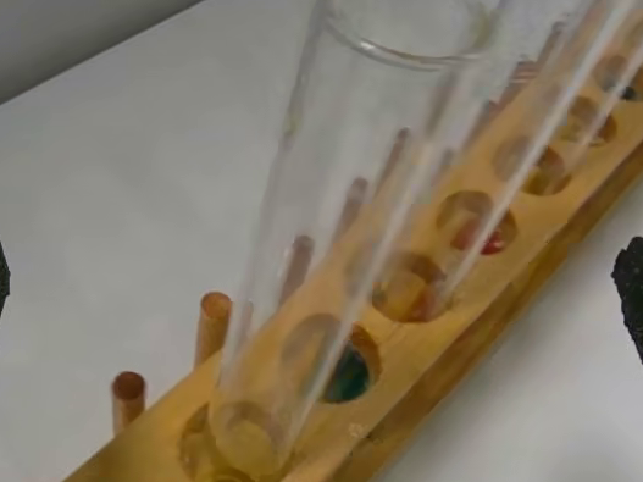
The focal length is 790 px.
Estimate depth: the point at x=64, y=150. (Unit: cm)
32.3cm or so.

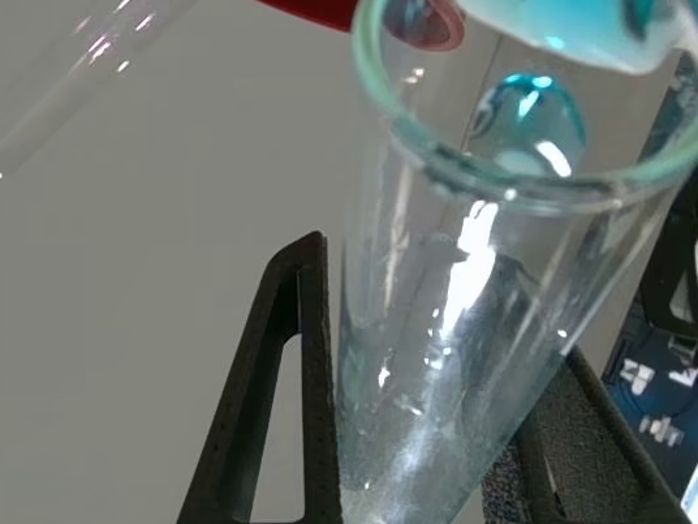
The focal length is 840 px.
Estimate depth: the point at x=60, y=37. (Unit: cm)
36.5cm or so.

